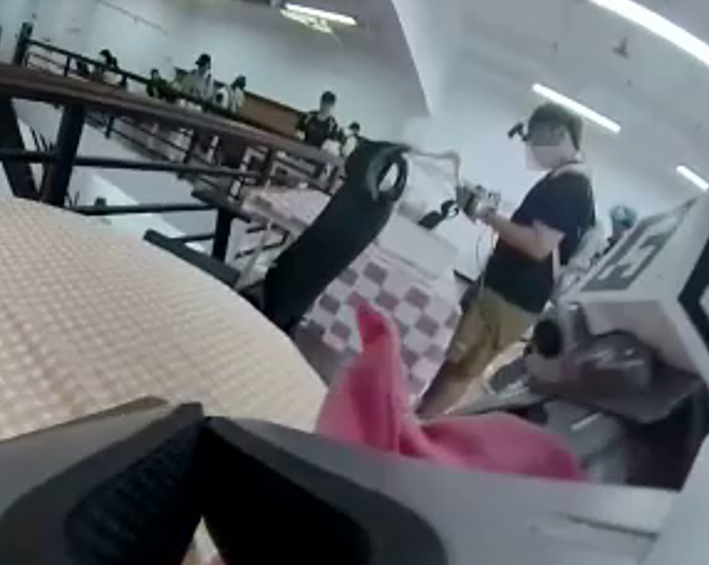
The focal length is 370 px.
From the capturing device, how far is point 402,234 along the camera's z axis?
197.1 cm

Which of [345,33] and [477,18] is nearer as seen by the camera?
[477,18]

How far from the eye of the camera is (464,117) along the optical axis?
667.9 cm

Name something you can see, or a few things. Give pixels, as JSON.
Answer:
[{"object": "pink cloth", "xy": [435, 434]}]

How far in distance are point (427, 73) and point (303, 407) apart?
17.048 feet

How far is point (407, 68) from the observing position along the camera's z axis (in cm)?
415.8

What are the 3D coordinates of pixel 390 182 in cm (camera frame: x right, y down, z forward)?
(11.5, -29.2, 113.0)

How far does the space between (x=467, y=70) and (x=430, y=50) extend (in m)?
2.525

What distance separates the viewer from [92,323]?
421mm

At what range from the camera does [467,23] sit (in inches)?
209.74

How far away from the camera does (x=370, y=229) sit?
0.947 m

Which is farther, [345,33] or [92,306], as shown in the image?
[345,33]

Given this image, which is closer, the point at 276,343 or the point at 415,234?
the point at 276,343

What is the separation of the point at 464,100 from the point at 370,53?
1.913 m

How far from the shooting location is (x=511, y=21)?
4.768 metres

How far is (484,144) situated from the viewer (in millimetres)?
6757

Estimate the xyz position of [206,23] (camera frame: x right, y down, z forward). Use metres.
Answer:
(-2.733, -5.539, 6.357)

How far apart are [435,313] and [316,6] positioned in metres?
6.755
